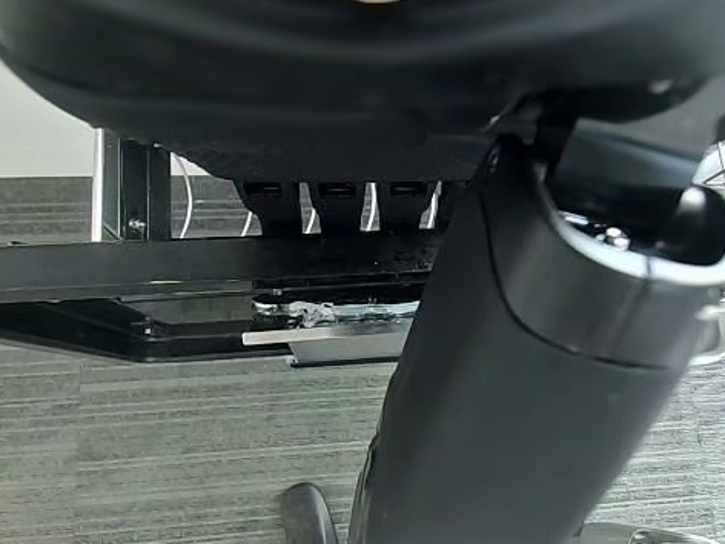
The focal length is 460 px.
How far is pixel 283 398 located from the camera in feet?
2.285

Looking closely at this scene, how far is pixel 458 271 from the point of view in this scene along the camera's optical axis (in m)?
0.068

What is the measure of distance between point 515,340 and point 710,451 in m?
0.901

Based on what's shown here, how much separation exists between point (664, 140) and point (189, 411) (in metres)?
0.725

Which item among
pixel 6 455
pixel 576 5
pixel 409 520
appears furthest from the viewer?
pixel 6 455

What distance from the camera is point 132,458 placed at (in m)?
0.668

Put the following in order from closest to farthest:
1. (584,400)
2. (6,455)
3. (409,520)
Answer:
(584,400) → (409,520) → (6,455)

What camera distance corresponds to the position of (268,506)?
671mm

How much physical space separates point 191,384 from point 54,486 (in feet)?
0.722

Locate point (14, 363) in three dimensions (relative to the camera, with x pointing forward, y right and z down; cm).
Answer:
(67.7, -49.7, 13.1)

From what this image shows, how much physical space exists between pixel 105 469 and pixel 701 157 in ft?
2.573

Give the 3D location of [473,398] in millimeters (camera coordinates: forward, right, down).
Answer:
(72, 17, 20)

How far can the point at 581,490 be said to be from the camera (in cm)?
7.6

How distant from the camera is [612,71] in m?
0.051

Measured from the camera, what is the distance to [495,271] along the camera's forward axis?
0.206ft

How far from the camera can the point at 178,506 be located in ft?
2.173

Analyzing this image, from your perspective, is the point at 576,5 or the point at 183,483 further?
the point at 183,483

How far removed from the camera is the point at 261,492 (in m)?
0.673

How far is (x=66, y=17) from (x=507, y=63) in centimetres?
4.7

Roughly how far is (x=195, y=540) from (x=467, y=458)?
0.716 metres

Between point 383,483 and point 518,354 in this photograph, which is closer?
point 518,354

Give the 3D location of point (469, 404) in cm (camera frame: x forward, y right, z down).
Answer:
(7.3, 1.7, 2.1)

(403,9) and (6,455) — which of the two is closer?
(403,9)
